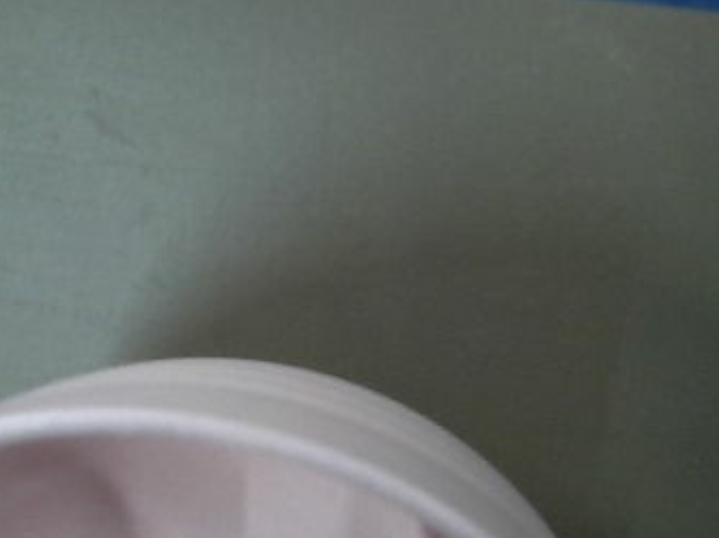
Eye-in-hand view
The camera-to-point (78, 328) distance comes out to 17cm.
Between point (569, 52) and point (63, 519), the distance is 11cm.
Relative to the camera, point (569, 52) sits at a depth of 14cm.
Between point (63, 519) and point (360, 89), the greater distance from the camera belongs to point (63, 519).
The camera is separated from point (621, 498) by 16cm.
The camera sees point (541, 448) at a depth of 16cm.
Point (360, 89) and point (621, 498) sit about 8cm from each other.
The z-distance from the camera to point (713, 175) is 14cm.
